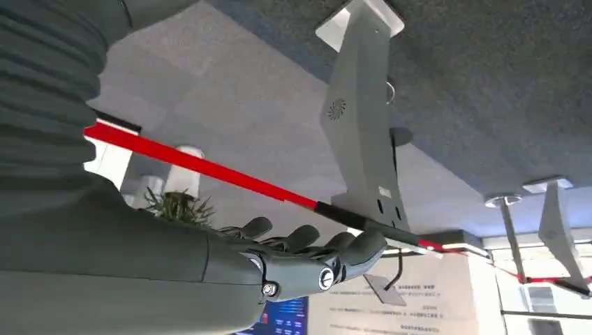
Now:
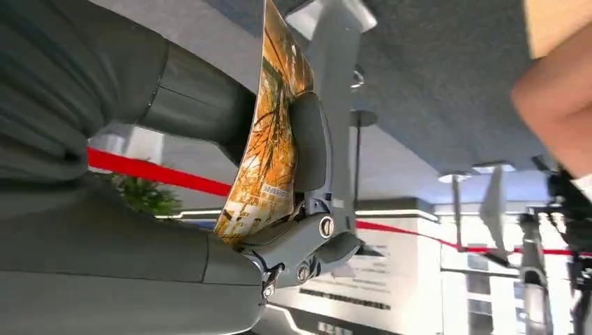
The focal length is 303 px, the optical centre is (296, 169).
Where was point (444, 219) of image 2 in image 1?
[495, 254]
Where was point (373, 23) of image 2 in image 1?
[401, 26]
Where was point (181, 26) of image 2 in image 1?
[219, 52]
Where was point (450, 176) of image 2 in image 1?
[498, 200]
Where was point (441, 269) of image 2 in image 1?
[502, 312]
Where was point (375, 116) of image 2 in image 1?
[409, 133]
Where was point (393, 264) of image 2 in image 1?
[446, 307]
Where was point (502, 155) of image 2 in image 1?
[555, 168]
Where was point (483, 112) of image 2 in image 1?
[526, 117]
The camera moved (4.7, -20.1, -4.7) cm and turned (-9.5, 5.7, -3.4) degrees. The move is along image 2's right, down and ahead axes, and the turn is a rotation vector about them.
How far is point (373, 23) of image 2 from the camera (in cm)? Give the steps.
Same point in image 1: (401, 26)
Lens distortion: small
Without the rotation = (401, 26) rotated by (9.5, -5.7, 3.4) degrees = (387, -29)
Disparity in y = -29 − 23 = -52 px
Pixels from centre = -29 − 169 = -198 px
Depth = (focal length × move down − pixels from centre × move ahead) / disparity = (303 × (-20.1) − (-198) × (-4.7)) / (-52) = (-6090.3 − 930.6) / (-52) = -7020.9 / (-52) = 135.0 cm
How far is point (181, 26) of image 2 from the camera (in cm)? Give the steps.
Same point in image 1: (219, 52)
Lens distortion: small
Without the rotation = (219, 52) rotated by (9.5, -5.7, 3.4) degrees = (187, -21)
Disparity in y = -21 − 26 = -47 px
Pixels from centre = -21 − 169 = -190 px
Depth = (focal length × move down − pixels from centre × move ahead) / disparity = (303 × (-20.1) − (-190) × (-4.7)) / (-47) = (-6090.3 − 893) / (-47) = -6983.3 / (-47) = 148.6 cm
